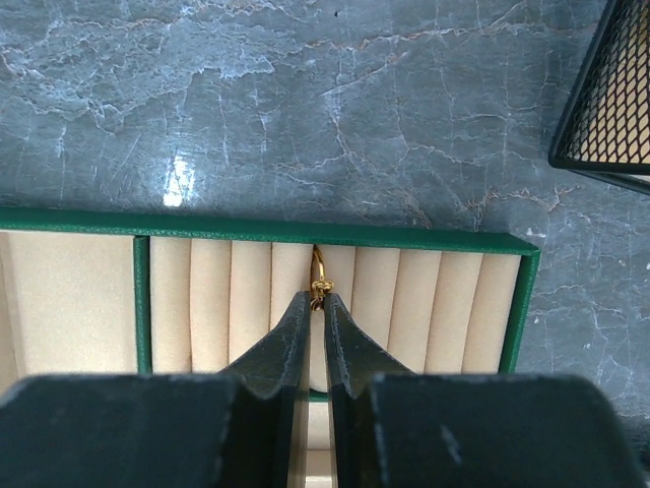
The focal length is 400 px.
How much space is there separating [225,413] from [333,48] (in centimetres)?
14.0

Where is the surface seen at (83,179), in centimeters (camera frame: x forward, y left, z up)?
(15.4, 9.4, 2.6)

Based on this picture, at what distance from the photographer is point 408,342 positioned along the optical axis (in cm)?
16.5

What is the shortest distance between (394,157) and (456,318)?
0.232 ft

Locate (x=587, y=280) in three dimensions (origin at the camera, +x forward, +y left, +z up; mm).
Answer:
(178, -120, -16)

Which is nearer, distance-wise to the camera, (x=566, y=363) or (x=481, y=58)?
(x=481, y=58)

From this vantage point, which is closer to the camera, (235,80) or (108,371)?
(235,80)

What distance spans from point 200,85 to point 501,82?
0.380 ft

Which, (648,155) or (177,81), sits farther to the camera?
(177,81)

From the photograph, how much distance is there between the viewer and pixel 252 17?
0.471 ft

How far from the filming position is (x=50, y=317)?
163mm

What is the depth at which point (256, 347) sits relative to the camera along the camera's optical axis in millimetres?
93

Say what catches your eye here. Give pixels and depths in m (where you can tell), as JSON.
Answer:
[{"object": "tan compartment tray", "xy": [336, 244], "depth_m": 0.148}, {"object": "small gold ring", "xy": [318, 278]}]

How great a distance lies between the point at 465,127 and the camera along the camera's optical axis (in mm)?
158

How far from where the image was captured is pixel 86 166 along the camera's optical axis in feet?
0.502

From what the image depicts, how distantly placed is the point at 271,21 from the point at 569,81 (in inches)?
4.65

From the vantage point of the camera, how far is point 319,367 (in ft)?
0.530

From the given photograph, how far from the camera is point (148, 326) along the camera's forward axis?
157mm
